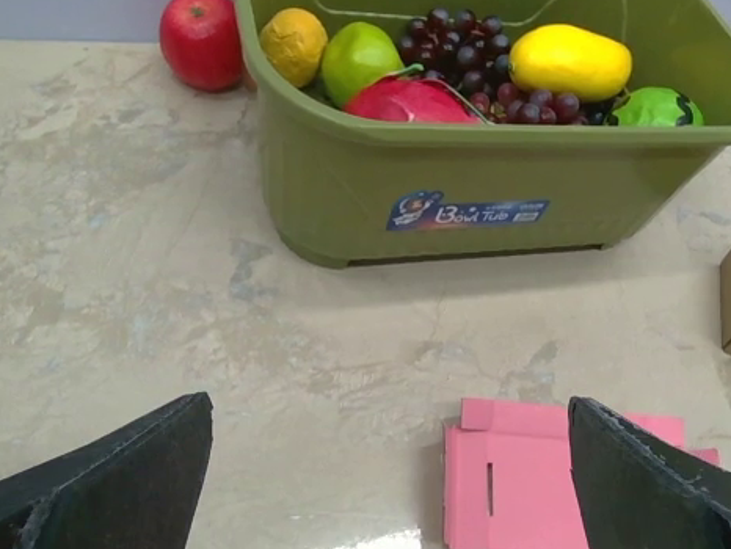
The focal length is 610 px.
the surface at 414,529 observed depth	379 millimeters
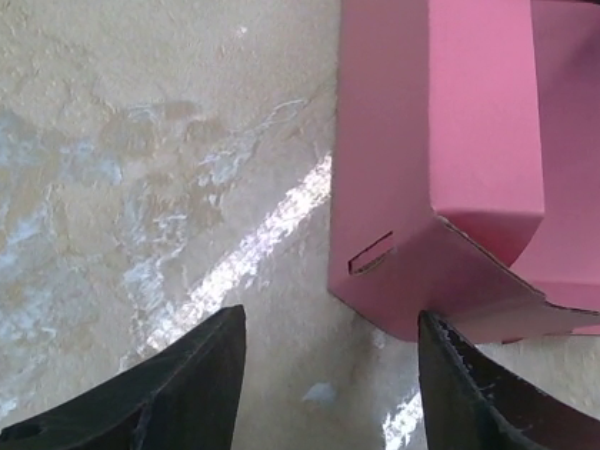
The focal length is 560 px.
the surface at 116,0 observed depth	206 millimeters
